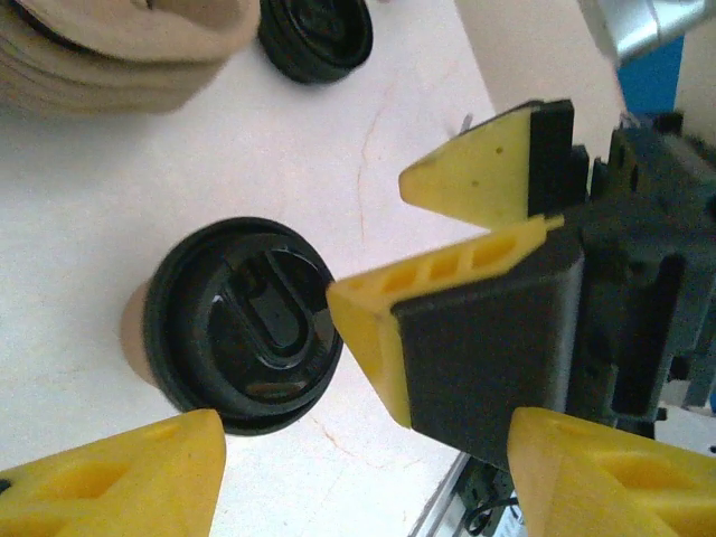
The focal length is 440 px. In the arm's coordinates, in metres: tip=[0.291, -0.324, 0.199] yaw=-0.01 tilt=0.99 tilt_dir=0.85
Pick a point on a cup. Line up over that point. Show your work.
Cup: pixel (241, 326)
Where the gripper would land: (112, 401)
Gap right in the image: about 0.012 m
Gap up in the image: about 0.029 m
Image right, in the arm's axes = (cos(yaw), sin(yaw)) = (cos(-0.01), sin(-0.01)) = (1.000, -0.010)
Image up, in the arm's axes = (-sin(yaw), cos(yaw)) = (0.010, 1.000)
Move = gap right * image right + gap up * image up = 0.012 * (1.000, -0.010) + 0.029 * (0.010, 1.000) = (0.012, 0.029) m
Target = tip + move = (0.291, -0.324) + (0.012, 0.029) = (0.303, -0.295) m
Length of the move = sqrt(0.012^2 + 0.029^2) = 0.031 m
Lined up before moving (within 0.02 m)? 0.031 >= 0.02, so no
